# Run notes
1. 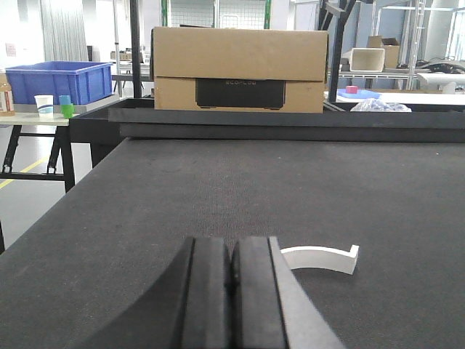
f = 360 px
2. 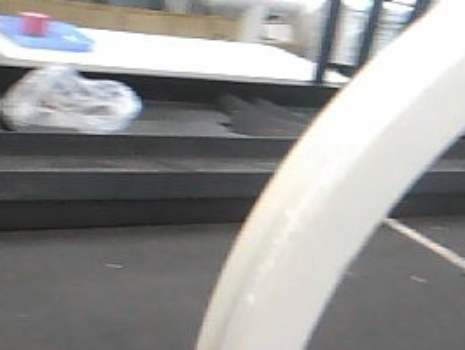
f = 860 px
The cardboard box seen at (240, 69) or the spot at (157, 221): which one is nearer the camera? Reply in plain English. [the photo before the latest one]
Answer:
In the depth comparison of the cardboard box seen at (240, 69) and the spot at (157, 221), the closer one is the spot at (157, 221).
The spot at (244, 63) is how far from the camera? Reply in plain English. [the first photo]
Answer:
Measured from the camera, the spot at (244, 63) is 0.935 m away.
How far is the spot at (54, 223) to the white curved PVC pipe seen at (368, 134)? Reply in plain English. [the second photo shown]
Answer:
The spot at (54, 223) and the white curved PVC pipe seen at (368, 134) are 0.997 m apart.
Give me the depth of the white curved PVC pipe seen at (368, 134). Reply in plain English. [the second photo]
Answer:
The depth at the white curved PVC pipe seen at (368, 134) is 0.100 m.
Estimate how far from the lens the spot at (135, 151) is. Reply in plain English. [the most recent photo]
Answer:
The depth at the spot at (135, 151) is 1.303 m.
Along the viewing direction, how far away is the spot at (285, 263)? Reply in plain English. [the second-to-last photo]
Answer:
The distance from the camera to the spot at (285, 263) comes out to 0.096 m.
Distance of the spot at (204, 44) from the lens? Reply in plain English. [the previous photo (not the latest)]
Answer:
The spot at (204, 44) lies at roughly 0.922 m from the camera.
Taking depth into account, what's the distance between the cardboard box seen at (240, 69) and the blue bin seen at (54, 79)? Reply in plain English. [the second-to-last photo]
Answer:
Straight-line distance, the cardboard box seen at (240, 69) to the blue bin seen at (54, 79): 0.869 m.
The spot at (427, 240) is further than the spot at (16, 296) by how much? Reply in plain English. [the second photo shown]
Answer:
The extra depth of the spot at (427, 240) over the spot at (16, 296) is 0.329 m.
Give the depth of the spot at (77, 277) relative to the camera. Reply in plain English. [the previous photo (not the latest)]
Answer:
The camera sees the spot at (77, 277) at a depth of 0.387 m.
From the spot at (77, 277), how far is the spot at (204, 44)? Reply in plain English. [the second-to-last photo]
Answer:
The straight-line distance between the spot at (77, 277) and the spot at (204, 44) is 0.688 m.
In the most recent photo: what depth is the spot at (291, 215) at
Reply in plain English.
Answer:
The image puts the spot at (291, 215) at a depth of 0.101 m.
